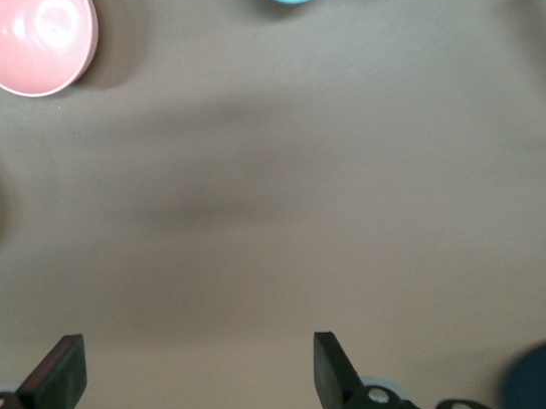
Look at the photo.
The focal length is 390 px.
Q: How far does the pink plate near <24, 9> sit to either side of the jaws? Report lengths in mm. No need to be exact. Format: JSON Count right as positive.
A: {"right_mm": -190}
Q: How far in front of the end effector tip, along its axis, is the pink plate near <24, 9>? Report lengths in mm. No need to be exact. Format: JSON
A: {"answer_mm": 253}
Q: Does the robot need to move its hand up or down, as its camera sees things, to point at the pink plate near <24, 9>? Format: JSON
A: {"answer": "up"}
